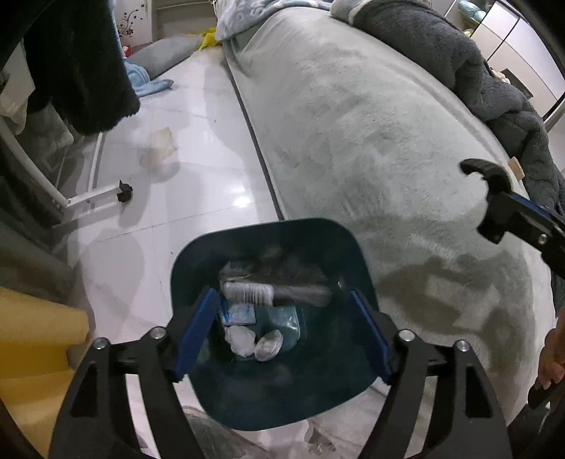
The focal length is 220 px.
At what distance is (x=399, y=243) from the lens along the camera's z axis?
0.197 metres

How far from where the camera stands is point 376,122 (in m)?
0.202

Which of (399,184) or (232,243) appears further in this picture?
(232,243)

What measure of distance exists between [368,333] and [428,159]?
0.176m

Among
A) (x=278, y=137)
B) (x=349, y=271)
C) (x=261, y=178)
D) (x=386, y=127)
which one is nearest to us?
(x=386, y=127)

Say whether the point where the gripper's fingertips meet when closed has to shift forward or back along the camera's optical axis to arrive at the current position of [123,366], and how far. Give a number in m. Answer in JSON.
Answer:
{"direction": "back", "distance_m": 0.074}

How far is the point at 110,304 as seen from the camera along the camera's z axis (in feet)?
1.270

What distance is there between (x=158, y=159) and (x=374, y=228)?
0.614 meters

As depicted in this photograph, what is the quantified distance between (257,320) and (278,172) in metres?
0.323

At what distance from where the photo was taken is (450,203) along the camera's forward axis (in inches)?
5.95

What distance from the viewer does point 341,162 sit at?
0.255 m

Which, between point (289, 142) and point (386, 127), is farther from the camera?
point (289, 142)

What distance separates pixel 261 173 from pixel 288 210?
22.9cm

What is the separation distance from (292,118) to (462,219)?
314mm

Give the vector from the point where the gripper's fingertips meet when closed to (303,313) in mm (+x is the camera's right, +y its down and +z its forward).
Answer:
(51, 146, 341)

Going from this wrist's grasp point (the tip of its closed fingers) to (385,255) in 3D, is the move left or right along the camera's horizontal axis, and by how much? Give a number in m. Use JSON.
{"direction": "right", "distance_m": 0.114}

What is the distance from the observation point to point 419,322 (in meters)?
0.178

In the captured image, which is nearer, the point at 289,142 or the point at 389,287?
the point at 389,287

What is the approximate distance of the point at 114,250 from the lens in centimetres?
43.3

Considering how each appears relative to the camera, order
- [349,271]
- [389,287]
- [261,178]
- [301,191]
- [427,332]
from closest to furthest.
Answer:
1. [427,332]
2. [389,287]
3. [349,271]
4. [301,191]
5. [261,178]

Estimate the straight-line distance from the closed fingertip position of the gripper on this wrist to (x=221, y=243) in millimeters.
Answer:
129

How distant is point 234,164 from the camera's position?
598 mm

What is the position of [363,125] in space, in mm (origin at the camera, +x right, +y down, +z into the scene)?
(96, -125, 215)

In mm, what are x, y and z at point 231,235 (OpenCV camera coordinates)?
(-54, 2, 234)

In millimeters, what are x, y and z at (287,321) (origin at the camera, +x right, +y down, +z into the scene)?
(16, 199, 468)

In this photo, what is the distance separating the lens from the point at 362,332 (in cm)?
8.9

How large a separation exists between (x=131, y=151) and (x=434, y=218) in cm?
76.4
